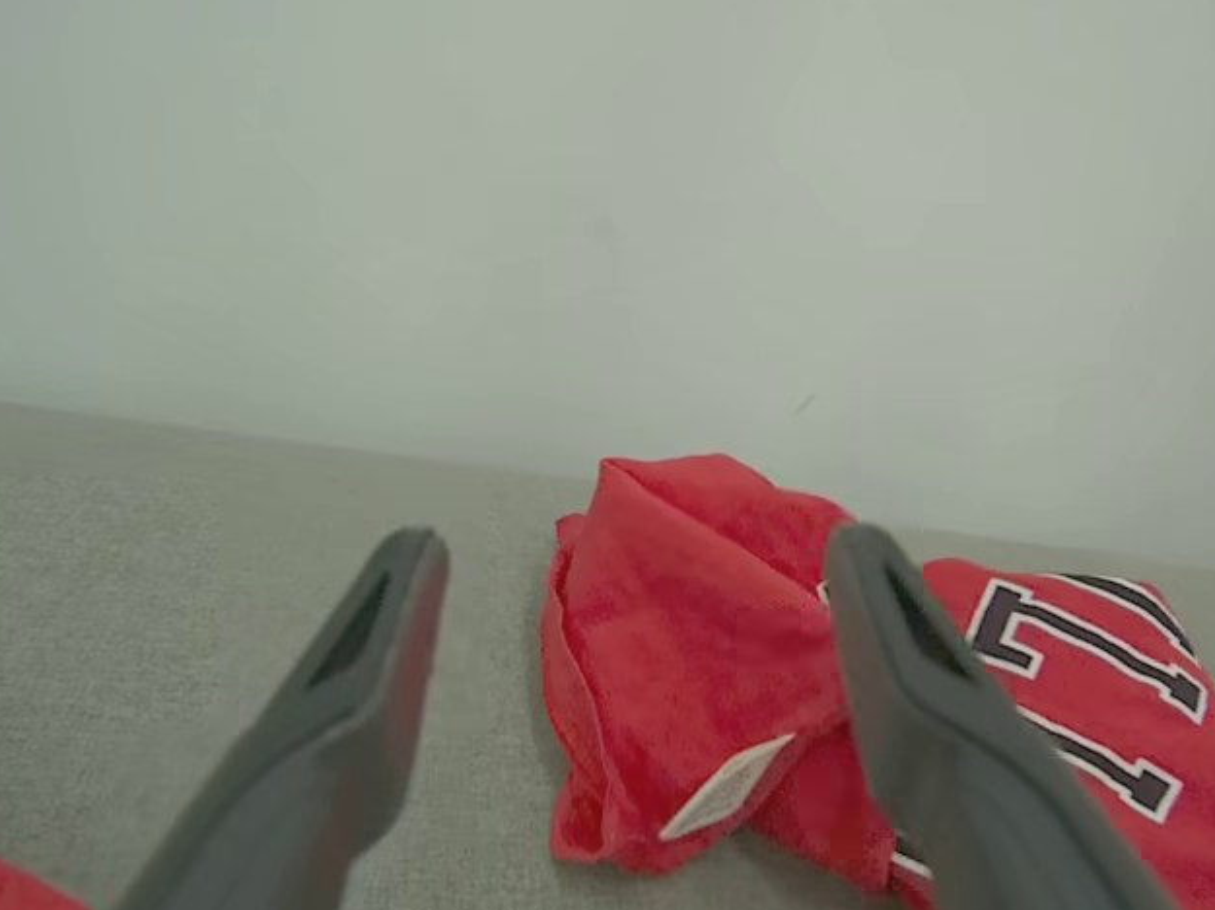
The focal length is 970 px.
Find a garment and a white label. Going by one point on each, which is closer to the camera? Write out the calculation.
Garment: pixel (694, 695), depth ≈ 25.8 cm
White label: pixel (729, 786), depth ≈ 22.9 cm
Comparison: 22.9 < 25.8
Closer: white label
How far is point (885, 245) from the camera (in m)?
0.598
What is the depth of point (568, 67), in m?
0.521
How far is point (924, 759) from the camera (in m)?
0.077
